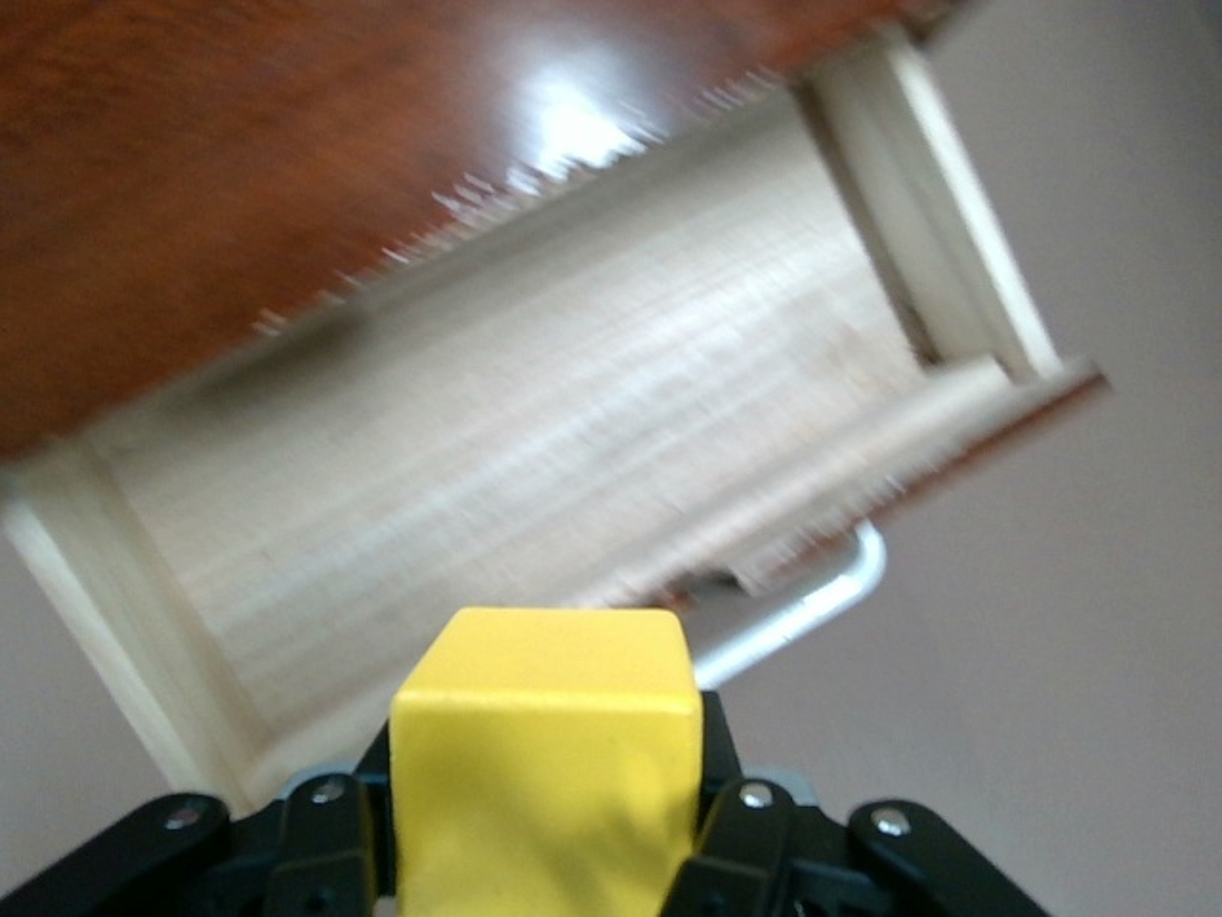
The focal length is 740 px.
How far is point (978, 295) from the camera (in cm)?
27.1
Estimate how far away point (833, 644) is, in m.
0.43
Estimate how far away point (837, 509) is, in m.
0.24
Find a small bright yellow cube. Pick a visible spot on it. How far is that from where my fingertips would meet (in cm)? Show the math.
Where the fingertips would meet: at (567, 730), depth ≈ 16.4 cm
Small bright yellow cube: at (545, 726), depth ≈ 12.3 cm
Ahead = object depth - fingertip depth = 12.3 - 16.4 = -4.1 cm
Right of the fingertips ≈ -0.1 cm
Down from the fingertips ≈ -1.5 cm
Distance = √(ahead² + right² + down²) = √((-4.1)² + (-0.1)² + (-1.5)²) = 4.4 cm
